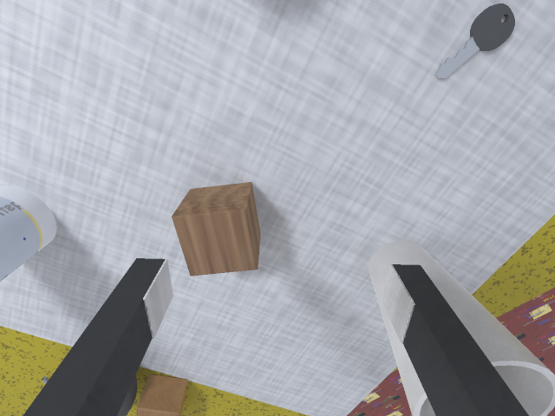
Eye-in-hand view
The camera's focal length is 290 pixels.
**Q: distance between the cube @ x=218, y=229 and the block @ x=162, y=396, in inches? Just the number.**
8.3

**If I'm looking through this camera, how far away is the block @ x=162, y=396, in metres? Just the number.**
0.275

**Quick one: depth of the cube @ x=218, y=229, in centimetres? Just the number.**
16.9

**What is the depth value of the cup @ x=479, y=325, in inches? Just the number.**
5.5

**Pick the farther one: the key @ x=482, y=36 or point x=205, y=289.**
point x=205, y=289

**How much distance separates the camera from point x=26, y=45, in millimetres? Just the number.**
165

